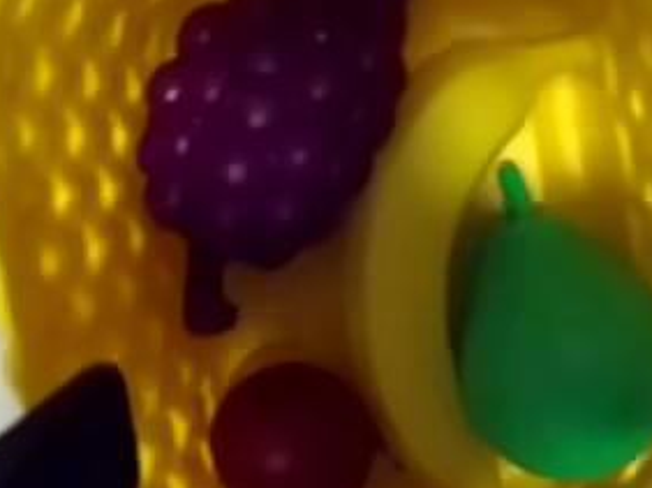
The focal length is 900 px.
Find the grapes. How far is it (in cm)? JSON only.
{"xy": [271, 105], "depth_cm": 22.4}
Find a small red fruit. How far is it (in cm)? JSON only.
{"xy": [292, 438], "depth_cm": 23.1}
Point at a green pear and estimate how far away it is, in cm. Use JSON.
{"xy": [562, 336], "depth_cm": 23.3}
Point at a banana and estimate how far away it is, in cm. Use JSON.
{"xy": [412, 255], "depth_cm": 24.4}
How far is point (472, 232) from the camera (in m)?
0.258
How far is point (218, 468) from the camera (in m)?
0.235
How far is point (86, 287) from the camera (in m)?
0.202
